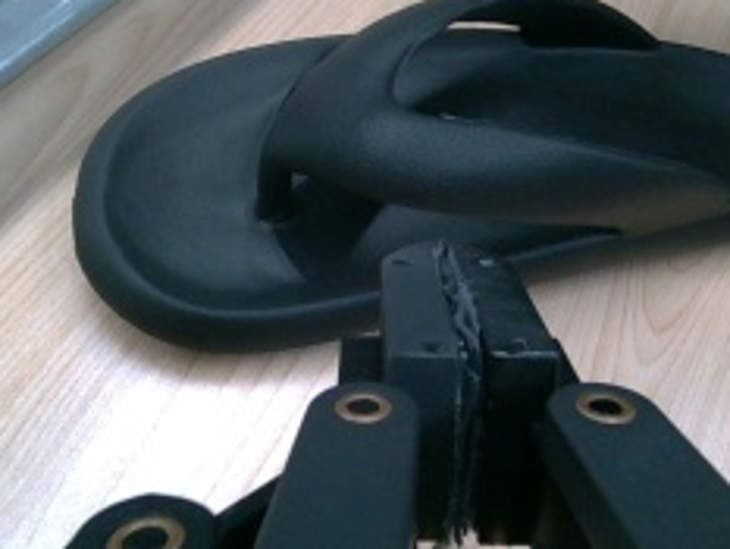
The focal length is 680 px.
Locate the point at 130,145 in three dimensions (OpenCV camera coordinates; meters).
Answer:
(-0.072, -0.039, 0.211)

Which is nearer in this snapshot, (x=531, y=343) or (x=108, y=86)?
(x=531, y=343)

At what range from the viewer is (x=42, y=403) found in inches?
7.35

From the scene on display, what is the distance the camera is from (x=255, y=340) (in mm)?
197

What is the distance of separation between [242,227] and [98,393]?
63mm

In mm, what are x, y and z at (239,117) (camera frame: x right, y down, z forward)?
(-41, -51, 225)

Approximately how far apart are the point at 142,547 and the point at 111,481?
132 mm

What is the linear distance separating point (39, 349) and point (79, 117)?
0.088 m

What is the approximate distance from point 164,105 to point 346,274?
3.22 inches

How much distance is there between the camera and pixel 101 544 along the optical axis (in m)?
0.058

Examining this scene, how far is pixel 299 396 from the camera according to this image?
0.659 feet

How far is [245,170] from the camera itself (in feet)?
0.706

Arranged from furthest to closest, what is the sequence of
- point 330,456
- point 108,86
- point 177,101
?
point 108,86, point 177,101, point 330,456

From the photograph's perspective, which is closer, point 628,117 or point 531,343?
point 531,343

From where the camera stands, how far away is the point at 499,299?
94 mm

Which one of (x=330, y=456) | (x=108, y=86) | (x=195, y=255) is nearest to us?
(x=330, y=456)

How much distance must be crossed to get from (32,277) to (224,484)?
0.086 m

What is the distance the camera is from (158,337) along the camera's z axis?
0.196 meters

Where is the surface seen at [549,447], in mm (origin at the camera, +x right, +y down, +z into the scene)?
(20, 19, 74)

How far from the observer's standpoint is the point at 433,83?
223 millimetres

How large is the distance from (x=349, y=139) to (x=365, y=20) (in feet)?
0.427

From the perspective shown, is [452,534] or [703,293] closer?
[452,534]

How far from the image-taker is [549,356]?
80 mm
